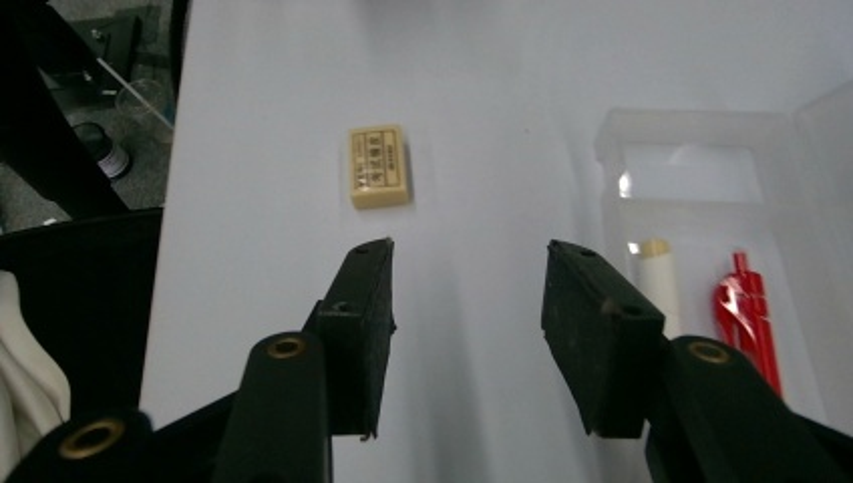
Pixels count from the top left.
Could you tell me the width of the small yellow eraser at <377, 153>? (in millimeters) approximately 22 mm
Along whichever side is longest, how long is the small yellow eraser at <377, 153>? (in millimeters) approximately 34 mm
